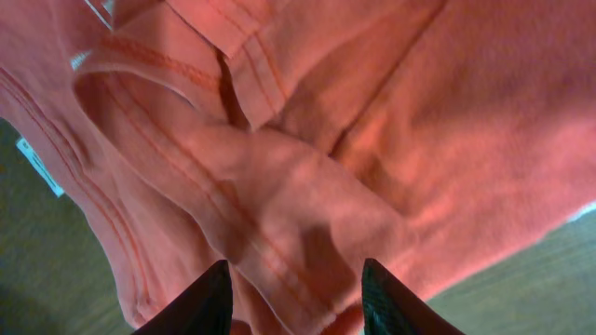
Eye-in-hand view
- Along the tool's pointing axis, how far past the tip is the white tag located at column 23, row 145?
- 7.2cm
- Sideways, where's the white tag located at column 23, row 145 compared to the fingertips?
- left by 14.1cm
